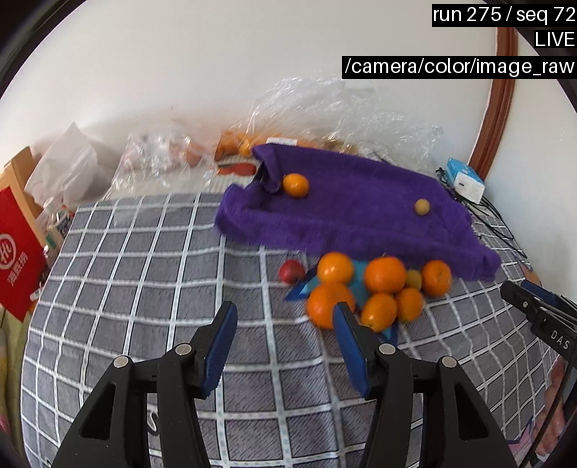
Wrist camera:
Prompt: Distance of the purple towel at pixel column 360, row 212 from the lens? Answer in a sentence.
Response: Measured from the camera, the purple towel at pixel column 360, row 212 is 0.288m away.

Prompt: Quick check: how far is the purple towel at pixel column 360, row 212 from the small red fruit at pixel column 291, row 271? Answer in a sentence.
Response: Going straight from the purple towel at pixel column 360, row 212 to the small red fruit at pixel column 291, row 271 covers 0.151m.

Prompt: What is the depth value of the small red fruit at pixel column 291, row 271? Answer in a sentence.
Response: The image puts the small red fruit at pixel column 291, row 271 at a depth of 0.196m.

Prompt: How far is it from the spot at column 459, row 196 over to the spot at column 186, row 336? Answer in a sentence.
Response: The vector from the spot at column 459, row 196 to the spot at column 186, row 336 has a length of 0.583m.

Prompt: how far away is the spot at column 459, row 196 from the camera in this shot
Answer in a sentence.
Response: The depth at the spot at column 459, row 196 is 0.394m.

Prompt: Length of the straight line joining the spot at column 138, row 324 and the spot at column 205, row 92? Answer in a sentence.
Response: Taking depth into account, the spot at column 138, row 324 and the spot at column 205, row 92 are 0.454m apart.

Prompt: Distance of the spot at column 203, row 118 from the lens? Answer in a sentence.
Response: The spot at column 203, row 118 lies at roughly 0.403m from the camera.

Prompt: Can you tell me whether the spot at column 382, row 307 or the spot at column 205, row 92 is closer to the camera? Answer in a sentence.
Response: In the depth comparison of the spot at column 382, row 307 and the spot at column 205, row 92, the closer one is the spot at column 382, row 307.

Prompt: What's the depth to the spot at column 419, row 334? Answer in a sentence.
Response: The camera is separated from the spot at column 419, row 334 by 0.175m.

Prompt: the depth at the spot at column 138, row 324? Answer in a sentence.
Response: The distance between the lens and the spot at column 138, row 324 is 0.157m.

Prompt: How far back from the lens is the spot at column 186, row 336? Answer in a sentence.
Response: The estimated depth of the spot at column 186, row 336 from the camera is 0.159m.

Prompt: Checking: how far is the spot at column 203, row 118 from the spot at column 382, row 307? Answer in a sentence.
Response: The segment joining the spot at column 203, row 118 and the spot at column 382, row 307 has a length of 0.487m.

